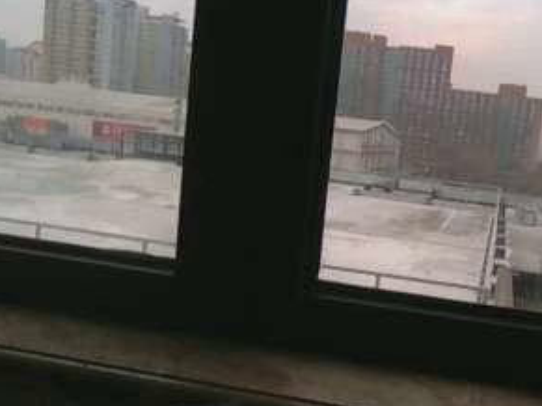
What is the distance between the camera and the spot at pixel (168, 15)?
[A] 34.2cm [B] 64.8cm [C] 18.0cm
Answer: B
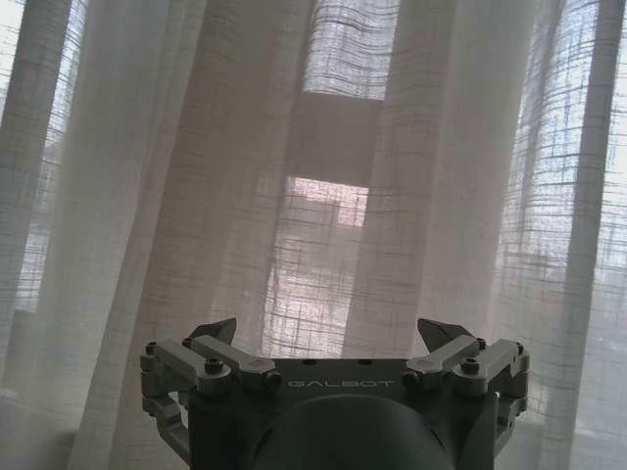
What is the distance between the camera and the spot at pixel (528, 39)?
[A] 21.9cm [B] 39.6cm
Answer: B
